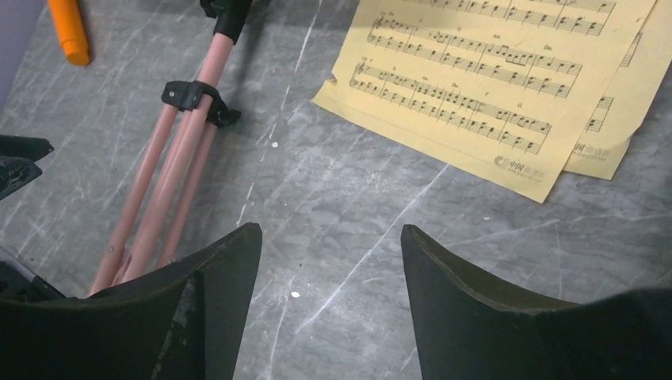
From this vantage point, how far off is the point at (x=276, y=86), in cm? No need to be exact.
35
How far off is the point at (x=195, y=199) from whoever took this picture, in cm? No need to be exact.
36
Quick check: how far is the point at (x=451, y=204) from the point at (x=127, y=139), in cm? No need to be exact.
39
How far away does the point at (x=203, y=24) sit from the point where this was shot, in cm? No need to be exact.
40
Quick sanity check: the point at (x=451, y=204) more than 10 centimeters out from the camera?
yes
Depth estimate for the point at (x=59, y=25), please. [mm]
460
